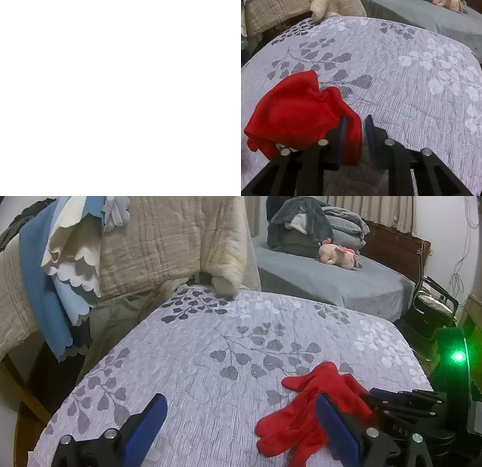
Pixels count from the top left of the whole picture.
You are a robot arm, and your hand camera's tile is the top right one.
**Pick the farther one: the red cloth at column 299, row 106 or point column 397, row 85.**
point column 397, row 85

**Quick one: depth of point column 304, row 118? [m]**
approx. 0.102 metres

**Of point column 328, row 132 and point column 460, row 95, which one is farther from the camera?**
point column 460, row 95

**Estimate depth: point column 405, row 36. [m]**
approx. 0.221 metres

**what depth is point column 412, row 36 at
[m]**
approx. 0.220 metres

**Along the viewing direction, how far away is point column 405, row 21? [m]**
approx. 0.481 metres

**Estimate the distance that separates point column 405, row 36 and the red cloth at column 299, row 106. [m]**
approx. 0.234 metres

